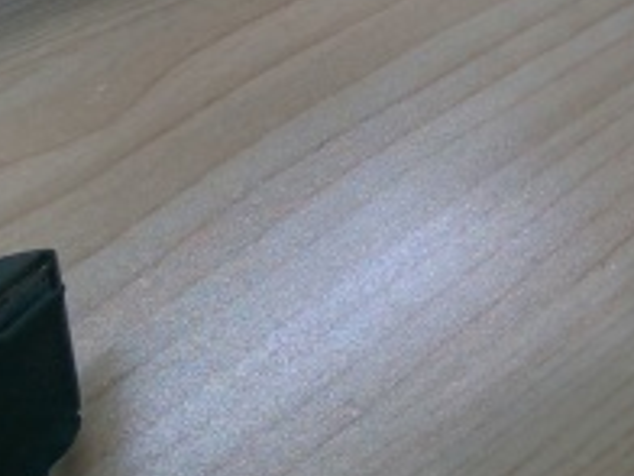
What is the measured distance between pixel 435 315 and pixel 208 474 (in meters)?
0.042

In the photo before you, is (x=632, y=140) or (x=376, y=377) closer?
(x=376, y=377)

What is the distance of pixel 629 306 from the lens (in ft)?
0.371

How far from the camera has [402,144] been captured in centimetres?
12.7

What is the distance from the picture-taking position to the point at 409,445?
101 millimetres

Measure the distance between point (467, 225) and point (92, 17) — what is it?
0.081 m

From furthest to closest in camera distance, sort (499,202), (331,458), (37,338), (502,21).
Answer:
(502,21), (499,202), (331,458), (37,338)

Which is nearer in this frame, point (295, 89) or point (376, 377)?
point (376, 377)

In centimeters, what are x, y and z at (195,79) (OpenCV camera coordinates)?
(-2.2, -2.9, 13.2)

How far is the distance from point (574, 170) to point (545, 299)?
1.08 inches

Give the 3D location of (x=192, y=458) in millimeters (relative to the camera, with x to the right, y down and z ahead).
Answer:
(-18, 31, 100)

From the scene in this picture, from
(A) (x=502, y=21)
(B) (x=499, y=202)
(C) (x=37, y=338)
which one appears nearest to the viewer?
(C) (x=37, y=338)

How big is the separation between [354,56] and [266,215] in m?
0.039

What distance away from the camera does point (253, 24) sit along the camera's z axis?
0.458 ft

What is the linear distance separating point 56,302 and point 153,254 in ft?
0.109

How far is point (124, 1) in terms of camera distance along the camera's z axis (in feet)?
0.462

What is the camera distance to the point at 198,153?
0.125 m

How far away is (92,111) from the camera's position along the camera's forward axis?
128 mm

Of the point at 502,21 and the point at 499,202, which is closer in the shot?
the point at 499,202

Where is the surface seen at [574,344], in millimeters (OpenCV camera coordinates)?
(42, 17, 109)

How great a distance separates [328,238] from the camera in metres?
0.117

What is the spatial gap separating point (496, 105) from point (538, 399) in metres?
0.057

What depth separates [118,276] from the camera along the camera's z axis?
113 mm
